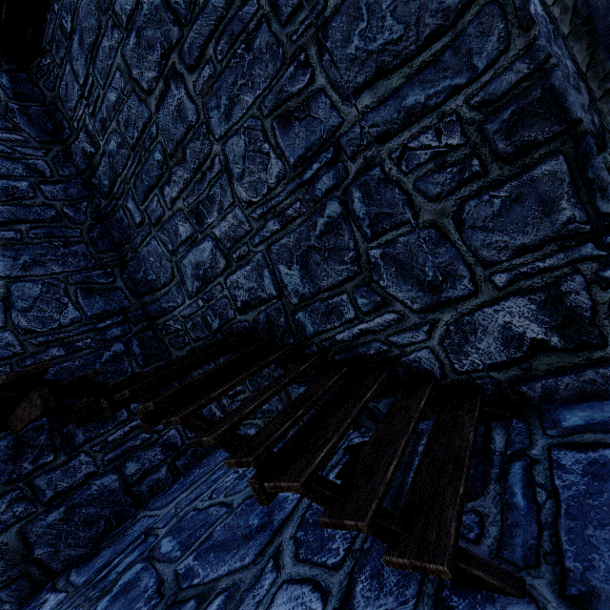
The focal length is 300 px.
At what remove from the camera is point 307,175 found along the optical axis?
123 inches

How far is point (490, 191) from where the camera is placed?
91.0 inches

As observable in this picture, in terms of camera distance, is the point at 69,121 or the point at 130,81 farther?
the point at 69,121

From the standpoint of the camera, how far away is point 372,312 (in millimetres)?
3125

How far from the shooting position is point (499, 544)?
1618 mm

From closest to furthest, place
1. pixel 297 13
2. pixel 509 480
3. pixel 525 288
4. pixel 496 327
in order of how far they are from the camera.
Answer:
pixel 509 480 < pixel 525 288 < pixel 496 327 < pixel 297 13

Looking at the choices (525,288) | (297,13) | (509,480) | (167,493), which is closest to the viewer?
(509,480)

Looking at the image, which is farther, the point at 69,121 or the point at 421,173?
the point at 69,121

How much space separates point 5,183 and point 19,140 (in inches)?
36.8

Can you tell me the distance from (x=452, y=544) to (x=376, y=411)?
1.97 m

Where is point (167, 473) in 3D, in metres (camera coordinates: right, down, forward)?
(-2.20, 2.69, 4.87)

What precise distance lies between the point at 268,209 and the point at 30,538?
4.80 metres

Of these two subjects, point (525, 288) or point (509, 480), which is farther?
point (525, 288)

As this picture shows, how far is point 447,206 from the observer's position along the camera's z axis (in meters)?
2.50

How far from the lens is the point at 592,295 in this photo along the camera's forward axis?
2.14 metres

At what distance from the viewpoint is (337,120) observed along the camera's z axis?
2.80 metres

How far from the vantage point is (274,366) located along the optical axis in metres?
4.14

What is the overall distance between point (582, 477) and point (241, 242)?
367 cm

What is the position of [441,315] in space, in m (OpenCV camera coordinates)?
(1.23, 0.10, 2.75)

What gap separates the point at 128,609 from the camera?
2.51m

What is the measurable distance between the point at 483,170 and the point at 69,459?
5.76m

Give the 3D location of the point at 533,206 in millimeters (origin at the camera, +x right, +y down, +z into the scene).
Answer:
(1643, -710, 2195)

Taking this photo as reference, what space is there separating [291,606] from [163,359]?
437 cm
